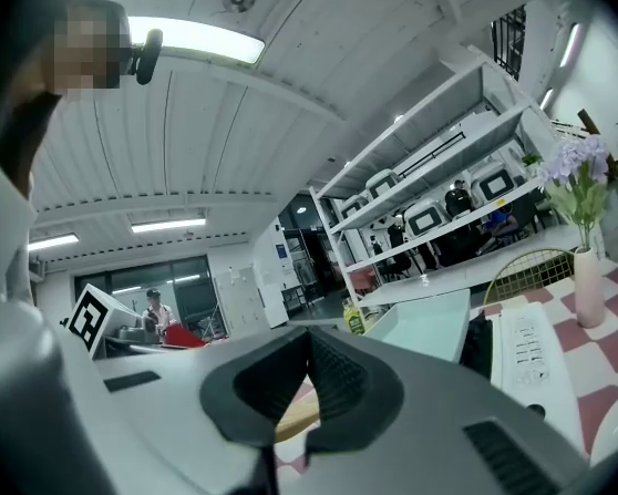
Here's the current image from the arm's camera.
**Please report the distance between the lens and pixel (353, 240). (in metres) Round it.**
6.8m

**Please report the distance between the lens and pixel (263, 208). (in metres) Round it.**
3.8m

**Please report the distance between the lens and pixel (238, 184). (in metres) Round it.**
2.7m

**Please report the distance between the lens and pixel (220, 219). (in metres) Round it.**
3.5m

